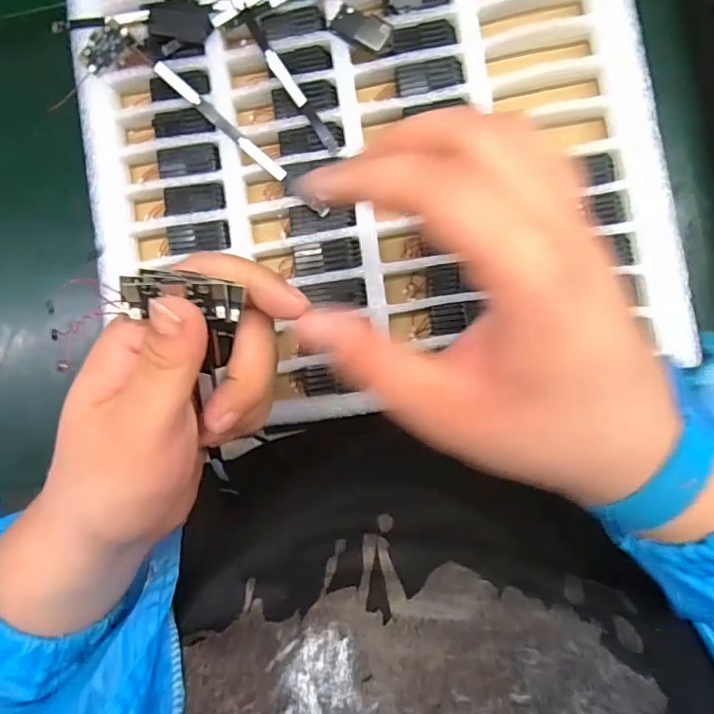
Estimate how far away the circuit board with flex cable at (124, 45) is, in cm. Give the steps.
Opposite edges: (103, 21), (324, 215)
True size ≈ 18.6 cm
Size in the image = sqrt((324 - 103)^2 + (215 - 21)^2) = 294 px
Focal length ≈ 530 px
Depth = focal length * true size / size in the image = 530 * 18.6 / 294 = 33.5 cm
